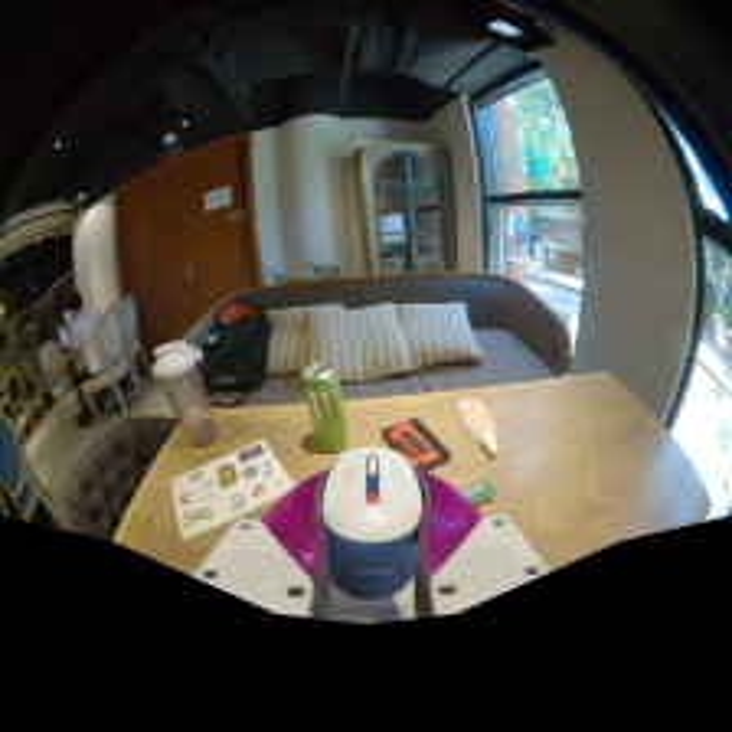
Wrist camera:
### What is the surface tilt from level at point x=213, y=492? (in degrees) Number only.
1

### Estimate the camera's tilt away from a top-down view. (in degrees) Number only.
63

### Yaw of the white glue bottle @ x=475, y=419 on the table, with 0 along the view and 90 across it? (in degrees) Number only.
5

